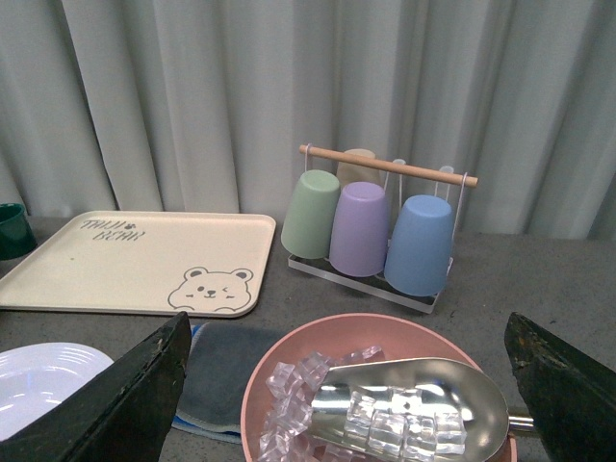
**Which should be considered farther from the gripper's fingertips, the metal scoop at pixel (452,385) or the plate at pixel (41,374)?**
the plate

**The location of the pink bowl at pixel (337,336): how do I move the metal scoop at pixel (452,385) there, using the camera's left/right, up/down and forward/back? (Unit: inches) Roughly is fine.**
3 inches left, 1 inch up, 3 inches forward

